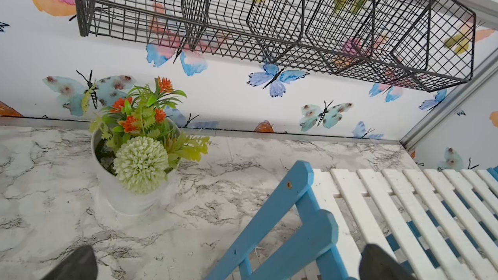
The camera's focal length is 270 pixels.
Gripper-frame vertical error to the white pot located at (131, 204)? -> down by 21.0 cm
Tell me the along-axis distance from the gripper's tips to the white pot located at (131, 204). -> ~22.3 cm
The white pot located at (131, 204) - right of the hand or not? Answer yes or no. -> no
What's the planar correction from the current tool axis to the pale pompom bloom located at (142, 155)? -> left by 9.5 cm and down by 10.2 cm
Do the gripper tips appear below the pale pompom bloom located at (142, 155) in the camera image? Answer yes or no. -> yes
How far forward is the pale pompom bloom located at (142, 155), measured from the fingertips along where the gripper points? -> ~19.0 cm
